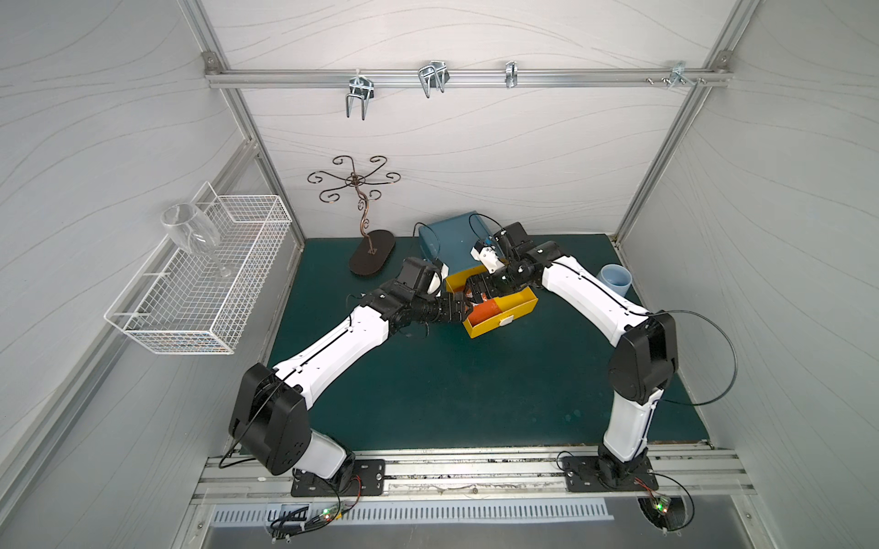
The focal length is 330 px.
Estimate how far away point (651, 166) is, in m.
1.041
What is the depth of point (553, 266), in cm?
60.9
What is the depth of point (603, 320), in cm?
53.9
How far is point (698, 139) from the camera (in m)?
0.900
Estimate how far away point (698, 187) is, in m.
0.897
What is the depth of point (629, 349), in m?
0.477
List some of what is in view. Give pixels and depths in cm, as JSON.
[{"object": "brown metal jewelry stand", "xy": [374, 248], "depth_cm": 117.0}]
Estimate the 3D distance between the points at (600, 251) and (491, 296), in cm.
64.8
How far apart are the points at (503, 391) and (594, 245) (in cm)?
66.8
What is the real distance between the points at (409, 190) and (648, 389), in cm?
87.4
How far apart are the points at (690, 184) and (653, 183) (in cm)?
14.6
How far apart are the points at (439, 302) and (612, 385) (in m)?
0.360
